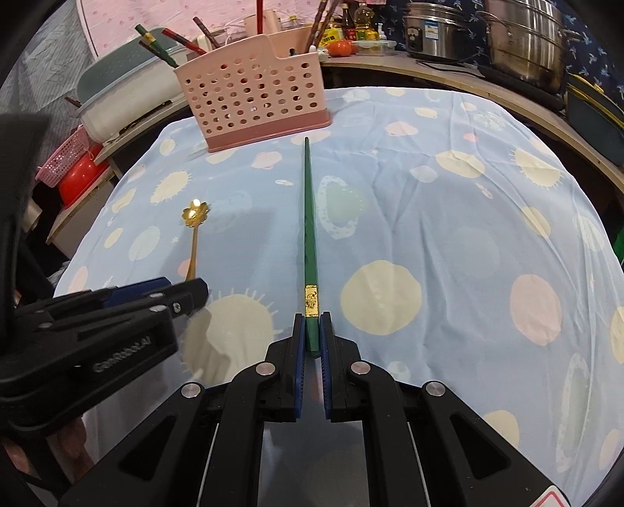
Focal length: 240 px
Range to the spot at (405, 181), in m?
0.183 m
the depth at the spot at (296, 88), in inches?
9.6 in
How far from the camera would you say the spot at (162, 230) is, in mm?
212 mm
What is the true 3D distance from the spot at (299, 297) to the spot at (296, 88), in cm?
25.7 cm
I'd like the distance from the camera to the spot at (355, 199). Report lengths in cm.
18.1 cm
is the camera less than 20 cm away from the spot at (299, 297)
Yes
